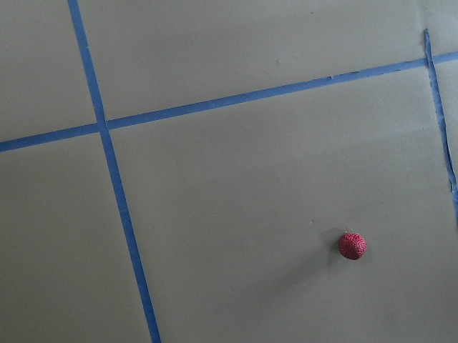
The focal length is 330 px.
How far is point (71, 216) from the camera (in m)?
0.350
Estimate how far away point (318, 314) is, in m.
0.396
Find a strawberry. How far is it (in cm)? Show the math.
Location: (352, 243)
Edges: (349, 258), (355, 233)
Size in pixels = √((355 - 349)² + (258 - 233)²) = 26 px
Real size ≈ 2.9 cm
Distance = focal length · real size / size in pixels = 330 · 2.9 / 26 = 36.8 cm
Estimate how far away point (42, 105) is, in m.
0.344
